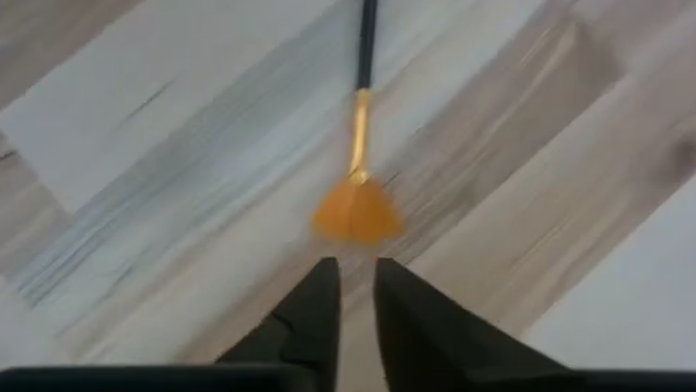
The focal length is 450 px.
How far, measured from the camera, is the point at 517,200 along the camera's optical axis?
161mm

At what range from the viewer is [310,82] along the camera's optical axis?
0.517ft

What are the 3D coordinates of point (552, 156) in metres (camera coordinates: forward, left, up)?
(0.163, -0.073, 0.014)

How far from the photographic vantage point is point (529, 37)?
6.53 inches

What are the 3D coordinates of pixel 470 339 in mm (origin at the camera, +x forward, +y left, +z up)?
(67, -18, -22)

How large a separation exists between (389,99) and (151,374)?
0.454ft

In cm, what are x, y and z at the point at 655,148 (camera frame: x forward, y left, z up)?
(16.7, -11.2, 1.7)

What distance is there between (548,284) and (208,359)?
4.77 inches

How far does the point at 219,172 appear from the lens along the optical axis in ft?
0.501

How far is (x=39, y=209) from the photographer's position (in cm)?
14.6

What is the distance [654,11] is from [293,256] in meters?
0.161

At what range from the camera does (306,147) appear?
0.156 m

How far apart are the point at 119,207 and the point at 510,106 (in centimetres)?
14.3

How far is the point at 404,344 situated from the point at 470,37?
0.405 ft

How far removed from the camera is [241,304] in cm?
15.0

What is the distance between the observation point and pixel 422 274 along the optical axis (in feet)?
0.512

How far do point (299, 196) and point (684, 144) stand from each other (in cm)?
14.2

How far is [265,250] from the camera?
152 millimetres
